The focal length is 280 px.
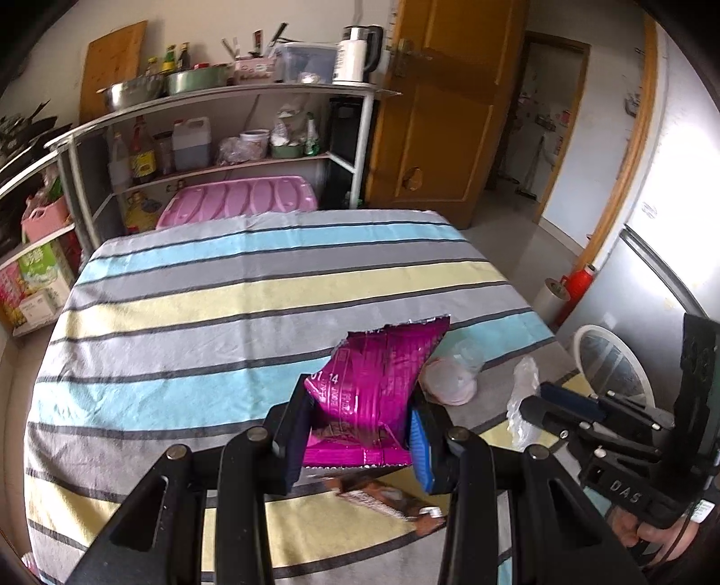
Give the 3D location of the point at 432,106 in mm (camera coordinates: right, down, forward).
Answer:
(333, -883, 934)

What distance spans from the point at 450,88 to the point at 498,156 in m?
1.895

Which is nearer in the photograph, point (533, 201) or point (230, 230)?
point (230, 230)

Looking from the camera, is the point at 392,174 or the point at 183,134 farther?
the point at 392,174

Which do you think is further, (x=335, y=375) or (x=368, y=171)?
(x=368, y=171)

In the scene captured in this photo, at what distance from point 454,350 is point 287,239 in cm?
23.6

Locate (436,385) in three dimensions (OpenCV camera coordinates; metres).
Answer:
(0.066, 0.062, 0.213)

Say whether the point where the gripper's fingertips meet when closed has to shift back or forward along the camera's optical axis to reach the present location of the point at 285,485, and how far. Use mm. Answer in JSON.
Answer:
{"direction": "back", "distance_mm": 66}

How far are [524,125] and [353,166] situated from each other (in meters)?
2.831

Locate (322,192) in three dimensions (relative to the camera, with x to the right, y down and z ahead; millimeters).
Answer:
(-165, -591, 1307)

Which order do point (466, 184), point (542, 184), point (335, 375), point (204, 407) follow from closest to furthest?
point (335, 375) < point (204, 407) < point (466, 184) < point (542, 184)

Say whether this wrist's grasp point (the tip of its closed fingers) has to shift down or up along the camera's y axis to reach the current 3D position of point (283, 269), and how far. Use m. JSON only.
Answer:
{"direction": "up", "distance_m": 0.078}

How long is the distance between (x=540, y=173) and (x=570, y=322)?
10.383 feet

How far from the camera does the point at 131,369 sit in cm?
17.5

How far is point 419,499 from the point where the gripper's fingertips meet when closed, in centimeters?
9.4

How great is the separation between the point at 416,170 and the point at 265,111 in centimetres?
75.2

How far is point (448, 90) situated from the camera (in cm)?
89.1

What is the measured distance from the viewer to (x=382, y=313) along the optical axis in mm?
265

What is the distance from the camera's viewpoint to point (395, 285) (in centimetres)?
29.8

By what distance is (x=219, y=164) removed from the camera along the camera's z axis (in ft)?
3.006

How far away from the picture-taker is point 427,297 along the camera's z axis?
0.291 metres

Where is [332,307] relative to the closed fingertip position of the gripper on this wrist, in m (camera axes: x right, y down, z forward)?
(-0.022, -0.037, 0.131)

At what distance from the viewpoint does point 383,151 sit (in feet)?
3.391

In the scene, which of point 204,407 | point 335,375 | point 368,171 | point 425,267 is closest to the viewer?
point 335,375

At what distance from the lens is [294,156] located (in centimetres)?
102.7

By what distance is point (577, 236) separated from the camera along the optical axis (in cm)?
178.6

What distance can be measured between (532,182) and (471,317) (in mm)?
3740
